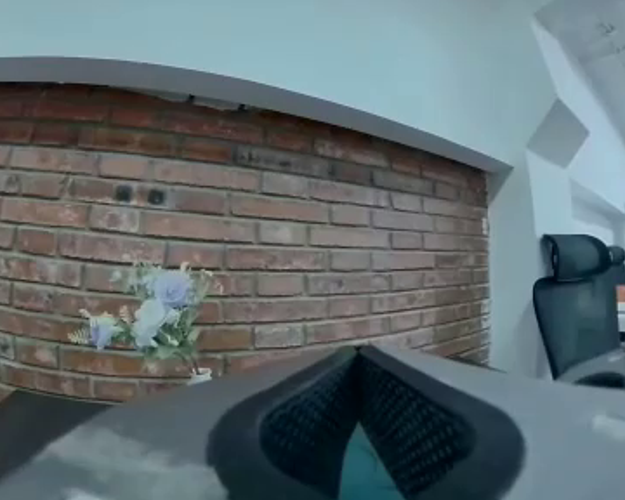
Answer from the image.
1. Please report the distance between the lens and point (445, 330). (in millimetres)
762 mm
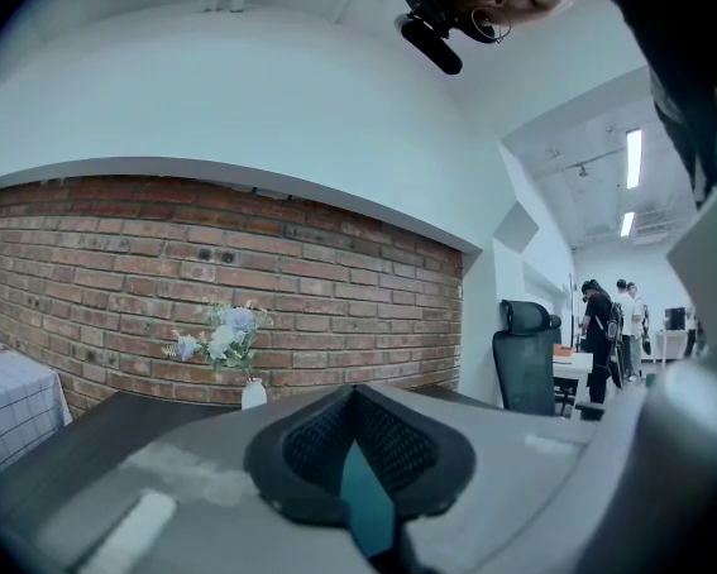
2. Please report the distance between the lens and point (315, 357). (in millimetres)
573 mm
